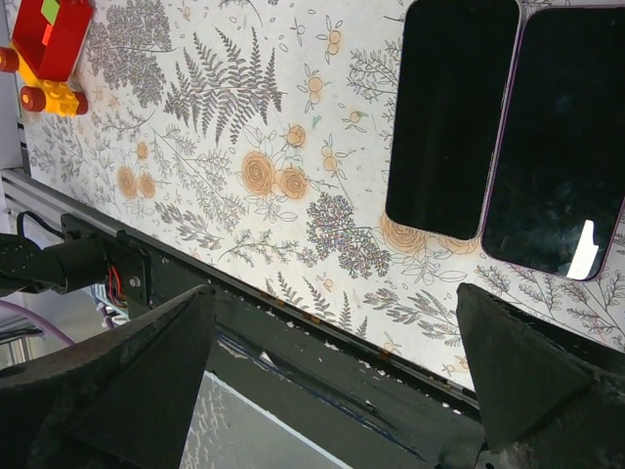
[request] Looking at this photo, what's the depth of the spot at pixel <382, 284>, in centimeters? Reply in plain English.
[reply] The distance from the camera to the spot at pixel <382, 284> is 33.2 cm.
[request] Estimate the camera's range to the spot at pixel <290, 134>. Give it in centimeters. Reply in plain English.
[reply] The estimated depth of the spot at pixel <290, 134> from the camera is 35.1 cm.
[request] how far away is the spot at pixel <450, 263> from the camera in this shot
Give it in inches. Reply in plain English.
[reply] Along the camera's viewing axis, the spot at pixel <450, 263> is 11.6 in out.
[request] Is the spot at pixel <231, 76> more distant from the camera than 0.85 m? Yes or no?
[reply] No
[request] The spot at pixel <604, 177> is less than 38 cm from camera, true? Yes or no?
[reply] Yes
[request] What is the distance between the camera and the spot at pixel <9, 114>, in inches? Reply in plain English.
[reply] In this image, the depth of the spot at pixel <9, 114> is roughly 28.3 in.
